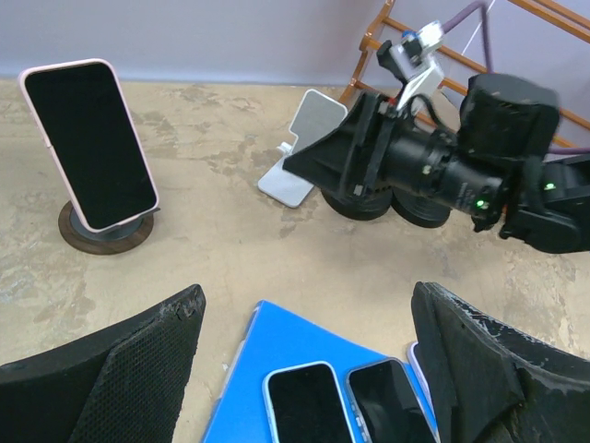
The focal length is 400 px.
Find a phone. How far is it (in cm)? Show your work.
Pixel: (71, 91)
Opposite edges: (61, 64), (128, 221)
Size in pixels = sqrt((128 - 61)^2 + (221 - 64)^2) = 171 px
True size ≈ 14.9 cm
Depth = focal length * true size / size in pixels = 400 * 14.9 / 171 = 34.9 cm
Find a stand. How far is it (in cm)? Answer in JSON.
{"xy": [117, 240], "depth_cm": 42.5}
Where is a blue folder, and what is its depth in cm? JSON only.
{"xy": [286, 341], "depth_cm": 41.5}
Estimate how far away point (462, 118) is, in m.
0.321
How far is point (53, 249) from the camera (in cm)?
40.5
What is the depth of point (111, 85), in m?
0.357
